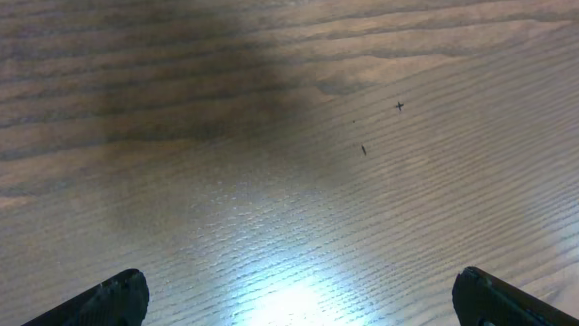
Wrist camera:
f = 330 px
1. Which of the two, the point at (187, 276) or the point at (518, 87), is further from the camera?
point at (518, 87)
2. Tell me if the point at (247, 120) is beyond 0.09 m from the camera.
yes
3. Please tell me the depth of the point at (341, 123) as seen from the camera. Answer in metres. Round it. Digits only.
0.20
4. Depth reading at the point at (439, 224)? Answer in metres. Round it. Digits only.
0.21
5. How far away from the viewer does the point at (147, 246) sit? Answer in metres. Round it. Digits only.
0.18
6. How far is the point at (111, 104) from me, looking through this camera? Answer in metres. Round it. Digits only.
0.18
